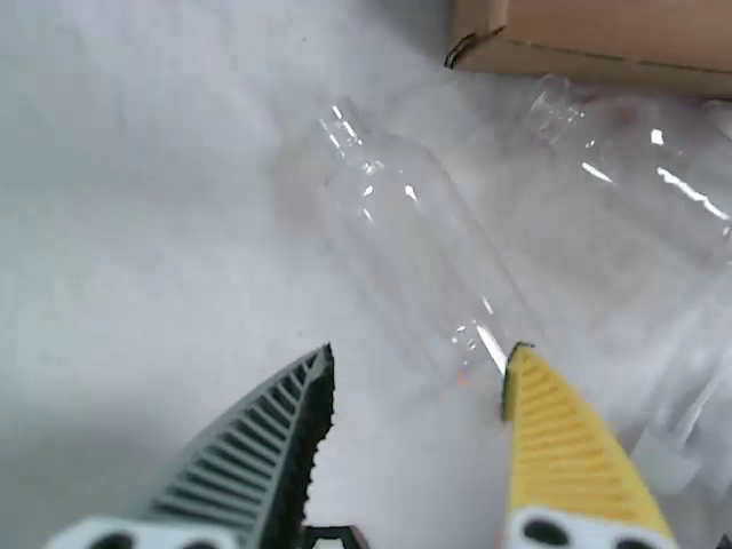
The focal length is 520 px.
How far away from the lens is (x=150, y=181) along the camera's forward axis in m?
0.175

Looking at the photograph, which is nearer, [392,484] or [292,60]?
[292,60]

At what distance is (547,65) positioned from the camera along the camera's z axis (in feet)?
0.511

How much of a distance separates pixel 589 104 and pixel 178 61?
0.138 metres

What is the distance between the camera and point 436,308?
193mm

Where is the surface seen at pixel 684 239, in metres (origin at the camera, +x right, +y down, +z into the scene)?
(0.119, -0.014, 0.194)

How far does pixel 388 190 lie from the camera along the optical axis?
18.1 cm

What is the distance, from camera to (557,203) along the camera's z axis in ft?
0.611

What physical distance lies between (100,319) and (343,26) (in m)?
0.132

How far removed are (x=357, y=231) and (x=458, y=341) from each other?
5.7 cm

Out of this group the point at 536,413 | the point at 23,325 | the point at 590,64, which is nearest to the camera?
the point at 536,413

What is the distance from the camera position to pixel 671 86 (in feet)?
0.552

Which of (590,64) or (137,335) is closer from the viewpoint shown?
(590,64)

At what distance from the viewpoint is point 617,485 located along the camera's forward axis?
3.35 inches

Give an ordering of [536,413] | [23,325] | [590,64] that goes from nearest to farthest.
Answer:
[536,413] < [590,64] < [23,325]

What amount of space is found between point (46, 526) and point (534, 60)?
0.800ft

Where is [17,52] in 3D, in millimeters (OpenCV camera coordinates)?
(-112, -71, 164)

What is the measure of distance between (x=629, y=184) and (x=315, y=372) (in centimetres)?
13.8

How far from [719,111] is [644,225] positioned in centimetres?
4.7

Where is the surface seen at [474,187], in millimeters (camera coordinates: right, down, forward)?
(38, -31, 182)

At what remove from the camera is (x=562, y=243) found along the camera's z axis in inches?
7.48

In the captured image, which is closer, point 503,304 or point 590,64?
point 590,64

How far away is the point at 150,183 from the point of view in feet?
0.575
